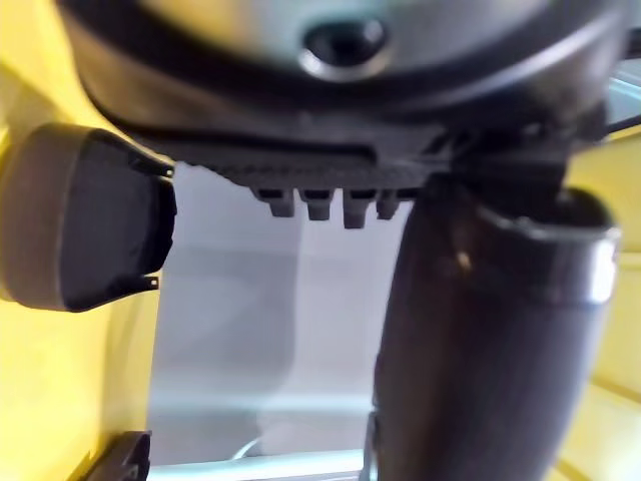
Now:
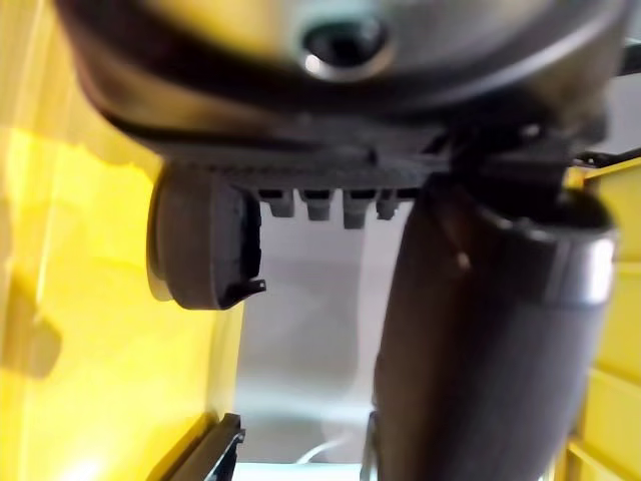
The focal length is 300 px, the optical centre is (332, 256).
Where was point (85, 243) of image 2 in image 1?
out of view
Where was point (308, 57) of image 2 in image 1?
moved
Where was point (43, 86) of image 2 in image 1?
out of view
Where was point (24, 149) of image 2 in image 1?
out of view
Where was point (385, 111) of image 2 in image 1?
on the gripper
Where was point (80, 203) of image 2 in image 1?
out of view
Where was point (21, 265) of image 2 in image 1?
out of view
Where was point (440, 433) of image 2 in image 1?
on the gripper
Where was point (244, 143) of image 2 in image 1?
on the gripper
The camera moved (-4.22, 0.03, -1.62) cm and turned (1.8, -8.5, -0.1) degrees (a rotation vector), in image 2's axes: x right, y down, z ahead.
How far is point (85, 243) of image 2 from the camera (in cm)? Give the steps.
Match in image 1: out of view, so can't triangulate
Depth ≈ 14.9 cm
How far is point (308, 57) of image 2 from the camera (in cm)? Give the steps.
Match in image 1: it moved, so can't triangulate
Depth ≈ 4.2 cm
